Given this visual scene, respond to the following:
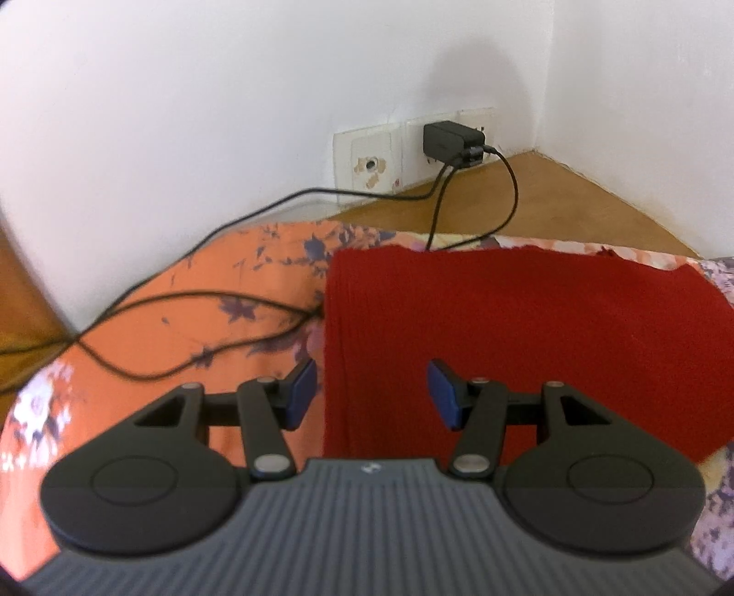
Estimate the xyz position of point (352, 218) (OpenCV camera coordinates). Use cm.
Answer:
(-2.1, -7.5, 37.6)

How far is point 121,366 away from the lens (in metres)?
0.212

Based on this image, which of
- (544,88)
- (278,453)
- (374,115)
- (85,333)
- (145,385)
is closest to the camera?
(278,453)

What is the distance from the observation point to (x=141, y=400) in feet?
0.648

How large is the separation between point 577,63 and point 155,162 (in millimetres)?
600

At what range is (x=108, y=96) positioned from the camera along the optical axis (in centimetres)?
16.9

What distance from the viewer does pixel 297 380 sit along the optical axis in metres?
0.111

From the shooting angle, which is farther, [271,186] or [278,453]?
[271,186]

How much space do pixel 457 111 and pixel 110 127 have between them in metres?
0.394

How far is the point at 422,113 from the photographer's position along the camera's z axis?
1.209 ft

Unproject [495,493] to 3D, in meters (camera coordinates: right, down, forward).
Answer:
(0.023, 0.039, 0.052)

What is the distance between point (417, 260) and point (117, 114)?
10.85 inches

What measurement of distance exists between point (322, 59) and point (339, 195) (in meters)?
0.154

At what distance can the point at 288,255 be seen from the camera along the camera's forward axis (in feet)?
0.987

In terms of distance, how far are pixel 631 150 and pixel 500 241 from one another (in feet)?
1.110

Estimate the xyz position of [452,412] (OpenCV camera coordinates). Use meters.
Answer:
(0.026, 0.040, 0.101)

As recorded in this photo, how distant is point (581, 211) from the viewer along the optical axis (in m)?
0.411

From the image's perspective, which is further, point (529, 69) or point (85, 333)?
point (529, 69)

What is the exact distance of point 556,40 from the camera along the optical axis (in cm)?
39.3

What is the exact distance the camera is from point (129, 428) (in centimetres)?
6.1

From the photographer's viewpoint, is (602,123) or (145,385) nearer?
(145,385)

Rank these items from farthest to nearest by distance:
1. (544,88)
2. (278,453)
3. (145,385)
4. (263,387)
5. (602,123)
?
(544,88), (602,123), (145,385), (263,387), (278,453)

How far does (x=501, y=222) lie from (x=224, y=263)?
0.305 meters
